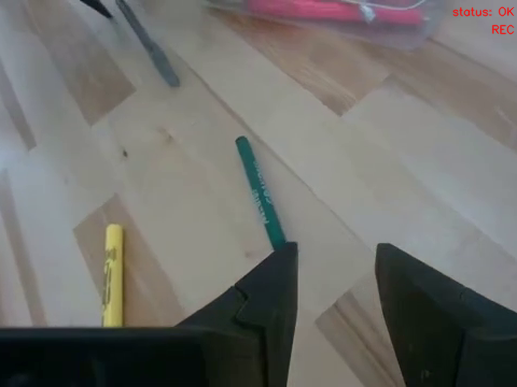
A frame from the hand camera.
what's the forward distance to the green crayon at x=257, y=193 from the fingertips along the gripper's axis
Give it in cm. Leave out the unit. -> 9.6
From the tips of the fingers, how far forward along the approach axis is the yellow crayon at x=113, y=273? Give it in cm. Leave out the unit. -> 7.6
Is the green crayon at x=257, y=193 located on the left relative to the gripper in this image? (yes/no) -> Yes.
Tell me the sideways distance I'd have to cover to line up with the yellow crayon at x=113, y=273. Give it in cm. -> left 12.1
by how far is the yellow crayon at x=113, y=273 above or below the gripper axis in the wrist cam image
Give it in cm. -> down 5.6
